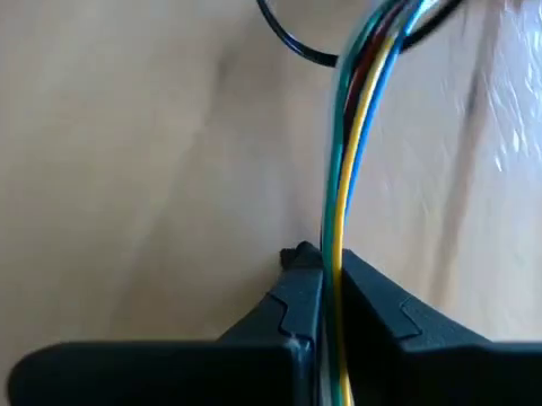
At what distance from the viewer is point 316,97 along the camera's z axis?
115 mm

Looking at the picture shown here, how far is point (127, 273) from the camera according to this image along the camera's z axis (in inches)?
3.53

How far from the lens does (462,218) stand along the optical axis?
12.4 centimetres

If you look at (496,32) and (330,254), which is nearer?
(330,254)

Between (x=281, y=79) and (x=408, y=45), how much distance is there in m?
0.06

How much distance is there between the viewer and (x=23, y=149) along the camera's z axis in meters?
0.09

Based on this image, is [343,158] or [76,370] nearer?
[76,370]

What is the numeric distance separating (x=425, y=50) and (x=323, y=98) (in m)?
0.05

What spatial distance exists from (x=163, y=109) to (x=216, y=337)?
61 millimetres

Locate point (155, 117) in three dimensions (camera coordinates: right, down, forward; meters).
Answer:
(-0.030, -0.022, 0.099)

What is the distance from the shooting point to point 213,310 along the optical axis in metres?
0.09

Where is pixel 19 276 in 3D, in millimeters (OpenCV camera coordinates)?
(-55, 16, 83)

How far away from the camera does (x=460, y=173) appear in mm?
128

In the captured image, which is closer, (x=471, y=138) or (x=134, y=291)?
(x=134, y=291)

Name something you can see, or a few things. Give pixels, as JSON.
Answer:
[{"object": "cables", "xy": [346, 147]}]

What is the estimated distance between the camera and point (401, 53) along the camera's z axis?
5.11 inches

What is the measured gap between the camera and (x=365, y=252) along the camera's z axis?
110 millimetres
